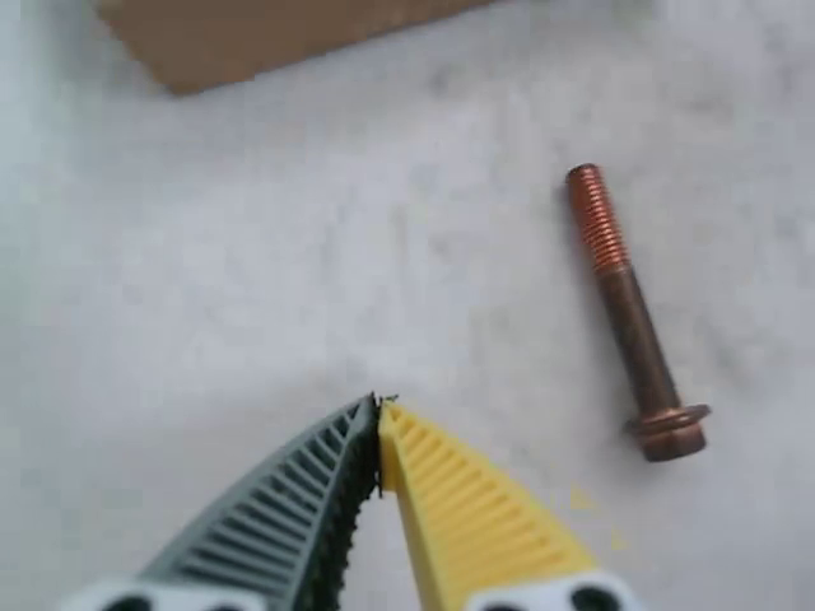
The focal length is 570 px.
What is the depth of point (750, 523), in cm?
14.5
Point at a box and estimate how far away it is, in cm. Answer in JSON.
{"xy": [256, 31], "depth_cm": 14.3}
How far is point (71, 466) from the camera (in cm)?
14.9
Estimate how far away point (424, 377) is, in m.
0.15
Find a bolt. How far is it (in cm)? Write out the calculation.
Pixel: (637, 312)
Edge pixels: (565, 193), (685, 454)
Size in the image = √((685 − 565)² + (454 − 193)²) = 287 px
Physical size ≈ 7.3 cm
Distance = focal length × physical size / size in the image = 570 × 7.3 / 287 = 14.5 cm
